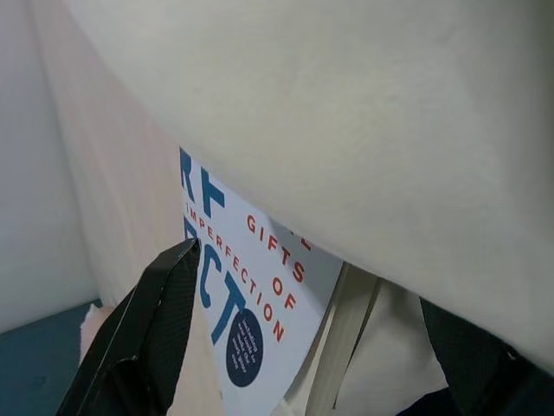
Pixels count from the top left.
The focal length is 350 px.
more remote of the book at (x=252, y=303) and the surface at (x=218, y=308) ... the surface at (x=218, y=308)
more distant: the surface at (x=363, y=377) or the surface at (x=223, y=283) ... the surface at (x=223, y=283)
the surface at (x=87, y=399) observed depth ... 5.9 cm
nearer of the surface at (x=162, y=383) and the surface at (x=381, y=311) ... the surface at (x=162, y=383)
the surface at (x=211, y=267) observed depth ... 19.4 cm
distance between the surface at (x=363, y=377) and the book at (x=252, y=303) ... 5.5 cm
